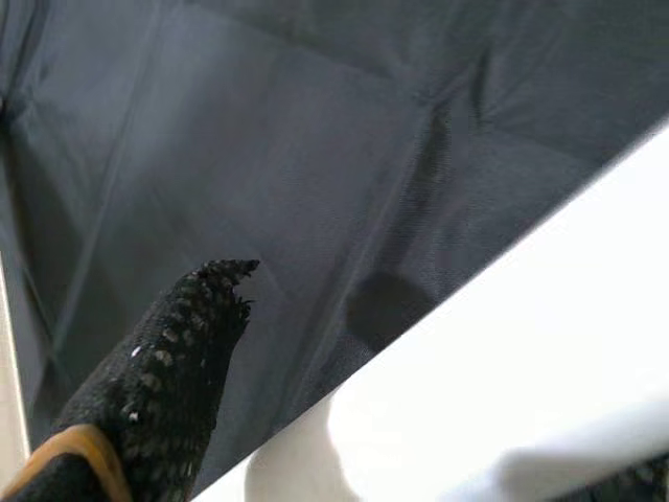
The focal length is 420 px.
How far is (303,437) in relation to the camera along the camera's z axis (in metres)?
0.074

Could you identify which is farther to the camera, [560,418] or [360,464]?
[360,464]

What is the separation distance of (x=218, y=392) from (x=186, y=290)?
0.020 meters

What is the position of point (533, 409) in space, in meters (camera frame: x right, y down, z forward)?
(0.026, 0.021, 0.054)

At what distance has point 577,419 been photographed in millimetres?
52

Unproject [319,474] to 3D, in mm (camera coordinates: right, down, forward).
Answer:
(-2, 41, 75)

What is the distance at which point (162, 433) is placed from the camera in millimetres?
60

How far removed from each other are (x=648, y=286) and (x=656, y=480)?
27 mm

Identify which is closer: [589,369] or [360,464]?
[589,369]

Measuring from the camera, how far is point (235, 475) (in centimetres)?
8.6

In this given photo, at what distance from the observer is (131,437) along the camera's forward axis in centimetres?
5.6

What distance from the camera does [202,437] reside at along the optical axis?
6.9 cm

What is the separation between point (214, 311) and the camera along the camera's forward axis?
0.077 m

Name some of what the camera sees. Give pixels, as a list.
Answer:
- leg (502, 345)

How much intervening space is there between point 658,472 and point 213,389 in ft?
0.219

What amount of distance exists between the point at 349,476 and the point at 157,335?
41 millimetres

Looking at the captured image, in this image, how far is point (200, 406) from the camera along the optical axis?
7.0 centimetres
